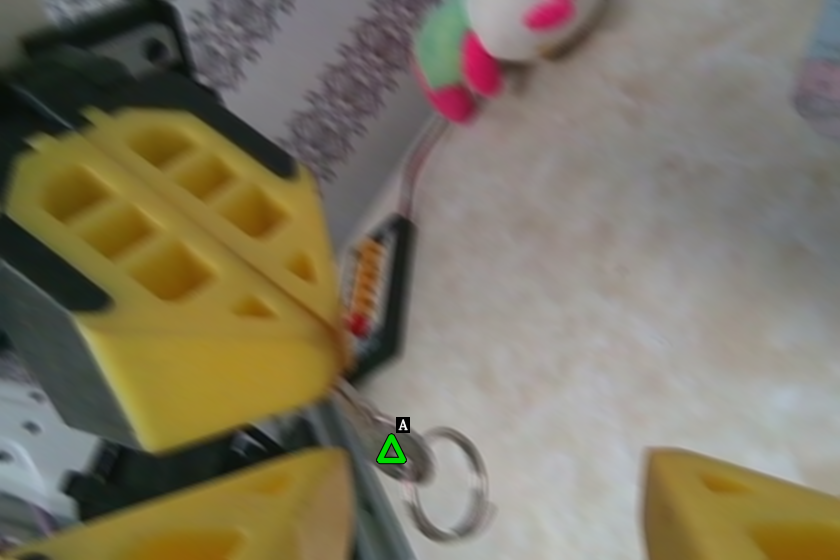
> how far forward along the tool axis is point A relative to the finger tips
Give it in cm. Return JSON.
{"estimate_cm": 2.9}
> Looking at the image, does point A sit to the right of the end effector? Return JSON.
{"estimate": false}
